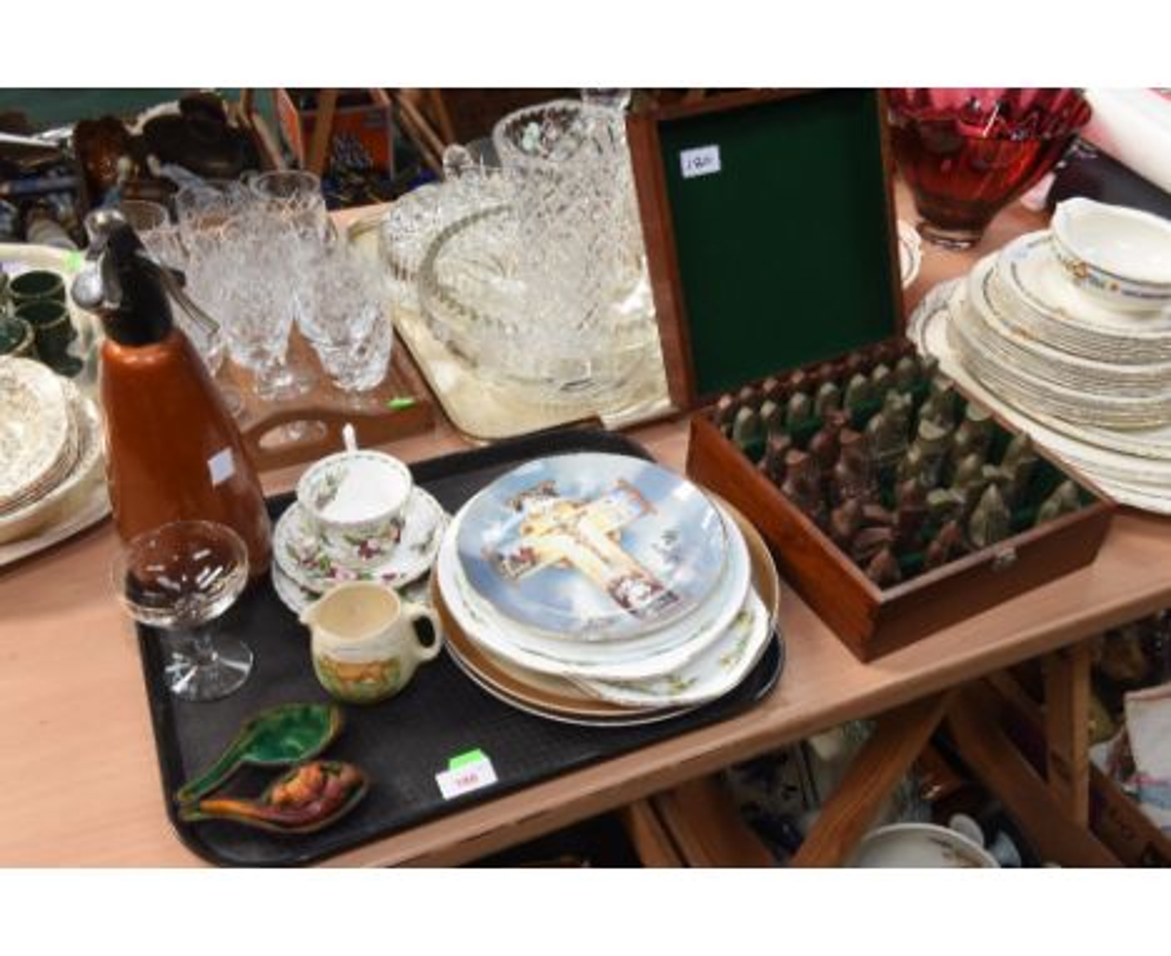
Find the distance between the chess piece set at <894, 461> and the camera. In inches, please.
The depth is 56.0 in.
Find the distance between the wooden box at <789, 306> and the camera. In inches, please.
The depth is 60.5 in.
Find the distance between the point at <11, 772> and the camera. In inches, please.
The depth is 48.5 in.
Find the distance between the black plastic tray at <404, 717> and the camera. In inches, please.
The depth is 49.8 in.
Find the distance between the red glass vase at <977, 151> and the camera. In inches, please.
The depth is 67.7 in.
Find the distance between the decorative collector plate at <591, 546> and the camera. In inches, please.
The depth is 52.0 in.
